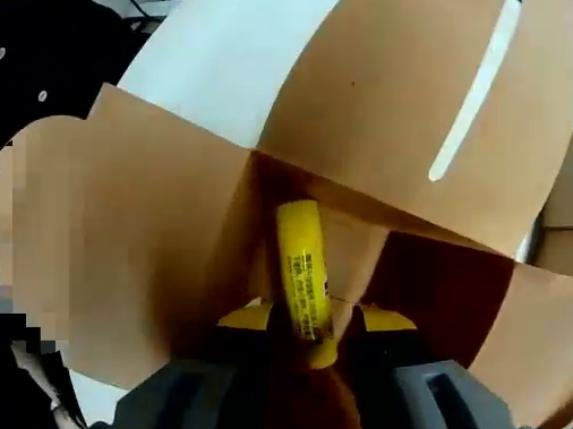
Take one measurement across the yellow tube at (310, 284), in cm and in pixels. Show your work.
Real size ≈ 2.2 cm
Edges: (282, 288), (327, 282)
Size in pixels = sqrt((327 - 282)^2 + (288 - 282)^2) = 45 px
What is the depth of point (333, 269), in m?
0.14
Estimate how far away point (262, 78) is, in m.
0.15
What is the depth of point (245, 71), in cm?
15.0
